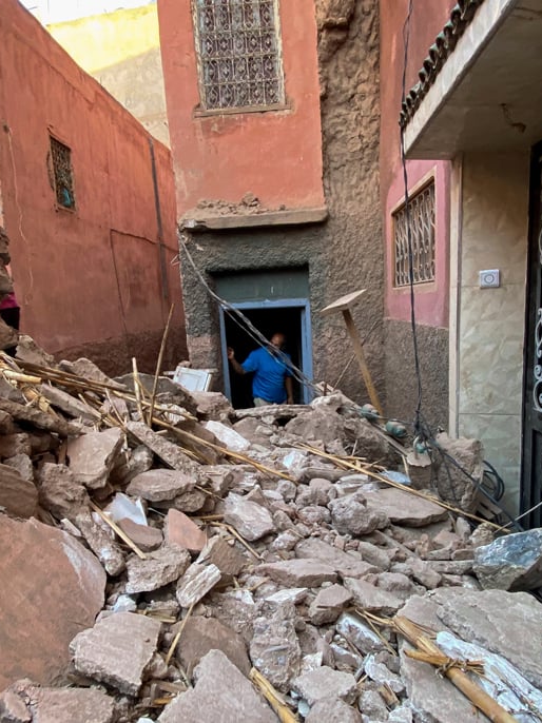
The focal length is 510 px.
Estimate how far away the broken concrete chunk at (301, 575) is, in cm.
195.1
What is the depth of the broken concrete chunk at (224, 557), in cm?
193.5
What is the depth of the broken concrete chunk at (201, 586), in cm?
178.4
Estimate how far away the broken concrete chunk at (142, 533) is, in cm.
201.0
